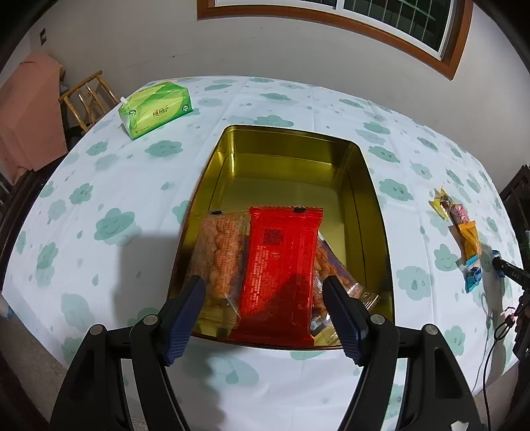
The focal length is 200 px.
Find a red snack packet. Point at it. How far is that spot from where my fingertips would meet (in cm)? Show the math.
Where the fingertips would meet: pixel (263, 279), depth ≈ 13.1 cm
Red snack packet: pixel (282, 265), depth ≈ 14.9 cm
Ahead = object depth - fingertip depth = 14.9 - 13.1 = 1.8 cm
Right of the fingertips ≈ 1.3 cm
Down from the fingertips ≈ -0.5 cm
Straight-line distance = √(ahead² + right² + down²) = √(1.8² + 1.3² + (-0.5)²) = 2.3 cm
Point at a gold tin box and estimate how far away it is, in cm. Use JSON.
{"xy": [359, 199], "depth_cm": 22.7}
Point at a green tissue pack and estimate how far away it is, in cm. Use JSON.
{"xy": [156, 109], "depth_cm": 29.0}
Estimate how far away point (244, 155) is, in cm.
27.1
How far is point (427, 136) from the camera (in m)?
0.404
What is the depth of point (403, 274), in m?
0.198
